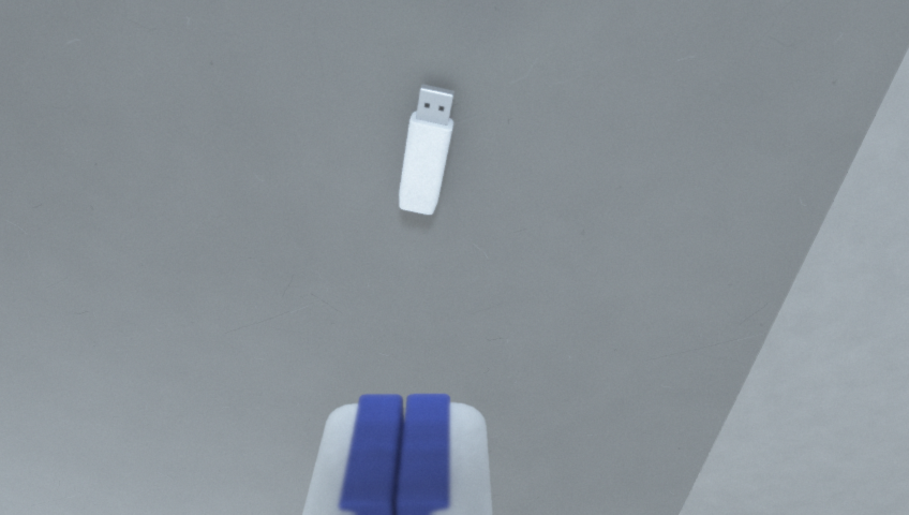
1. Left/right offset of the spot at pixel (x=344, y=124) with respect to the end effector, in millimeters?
left: 32
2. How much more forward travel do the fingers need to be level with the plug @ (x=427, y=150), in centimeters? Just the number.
12.3
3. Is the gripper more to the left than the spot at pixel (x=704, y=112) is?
yep
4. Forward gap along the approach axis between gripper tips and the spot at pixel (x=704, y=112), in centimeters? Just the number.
12.2
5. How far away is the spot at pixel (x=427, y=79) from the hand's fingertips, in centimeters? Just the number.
13.6
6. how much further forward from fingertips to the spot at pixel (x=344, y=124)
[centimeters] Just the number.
13.6
